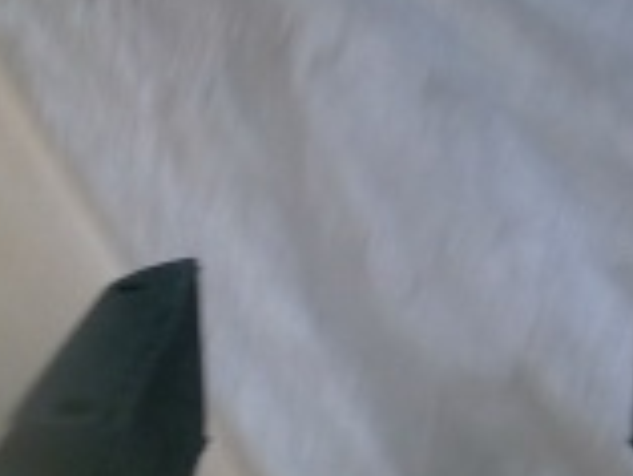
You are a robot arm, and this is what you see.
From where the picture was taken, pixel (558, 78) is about 181 millimeters away.
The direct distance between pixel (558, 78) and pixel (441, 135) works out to 28 millimeters.
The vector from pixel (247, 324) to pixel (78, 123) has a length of 57 millimeters.
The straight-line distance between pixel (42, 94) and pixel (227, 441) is 83 millimeters.
